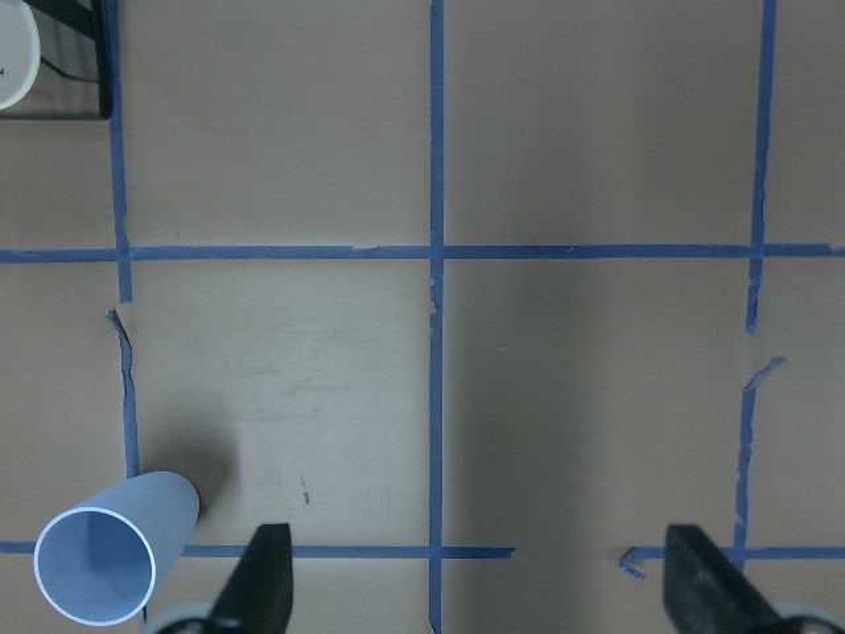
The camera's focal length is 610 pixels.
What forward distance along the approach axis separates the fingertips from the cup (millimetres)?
About 271 mm.
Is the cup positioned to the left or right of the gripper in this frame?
Left.
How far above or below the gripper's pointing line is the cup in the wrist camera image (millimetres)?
142 mm down.
